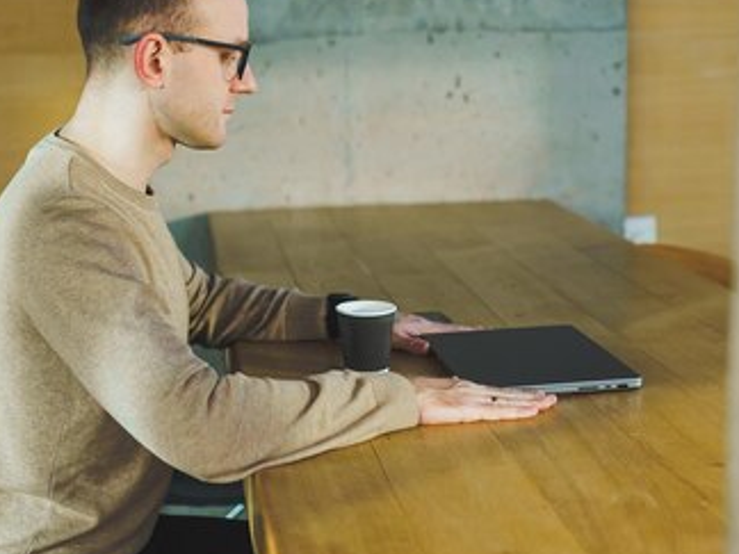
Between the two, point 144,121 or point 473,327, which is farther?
point 473,327

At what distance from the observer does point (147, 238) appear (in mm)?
1877

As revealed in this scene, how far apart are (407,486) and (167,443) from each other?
11.3 inches

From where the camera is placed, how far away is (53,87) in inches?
153

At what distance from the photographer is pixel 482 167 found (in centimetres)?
396

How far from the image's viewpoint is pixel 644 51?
4118mm

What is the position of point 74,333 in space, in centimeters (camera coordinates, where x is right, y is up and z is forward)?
(-36, -7, 166)

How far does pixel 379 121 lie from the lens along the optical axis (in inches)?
153

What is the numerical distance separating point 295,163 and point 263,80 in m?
0.25

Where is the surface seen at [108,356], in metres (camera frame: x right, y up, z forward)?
(-0.31, -0.10, 1.64)

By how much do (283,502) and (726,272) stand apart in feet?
7.20

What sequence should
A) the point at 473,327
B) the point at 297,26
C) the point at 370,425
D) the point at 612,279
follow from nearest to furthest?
the point at 370,425 < the point at 473,327 < the point at 612,279 < the point at 297,26

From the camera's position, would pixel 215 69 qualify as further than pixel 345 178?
No

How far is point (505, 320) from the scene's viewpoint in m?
2.42

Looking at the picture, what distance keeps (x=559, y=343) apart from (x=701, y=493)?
63 centimetres

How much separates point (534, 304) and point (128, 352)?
3.58ft

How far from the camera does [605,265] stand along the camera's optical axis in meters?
2.92

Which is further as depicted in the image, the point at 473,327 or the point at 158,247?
the point at 473,327

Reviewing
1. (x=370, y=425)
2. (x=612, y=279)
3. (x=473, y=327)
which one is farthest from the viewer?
(x=612, y=279)

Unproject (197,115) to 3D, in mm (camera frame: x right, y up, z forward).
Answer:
(-248, 233, 1964)

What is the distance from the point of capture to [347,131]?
3890 mm

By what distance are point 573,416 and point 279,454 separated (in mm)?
418

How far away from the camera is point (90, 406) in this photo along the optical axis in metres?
1.74
